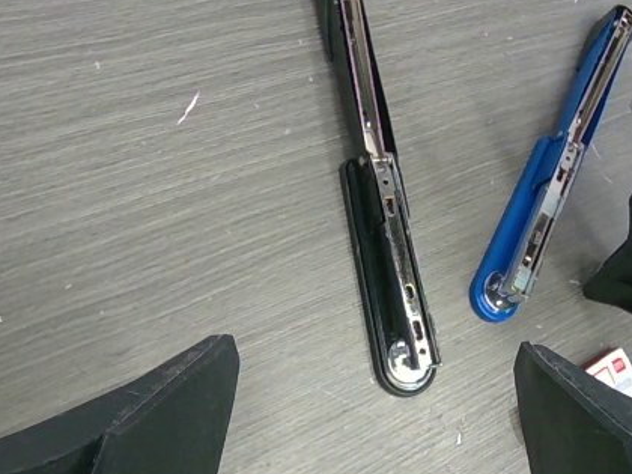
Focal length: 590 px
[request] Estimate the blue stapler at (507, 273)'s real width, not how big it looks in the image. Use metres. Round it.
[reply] 0.04 metres.
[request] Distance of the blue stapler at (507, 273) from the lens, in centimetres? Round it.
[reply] 40 centimetres.
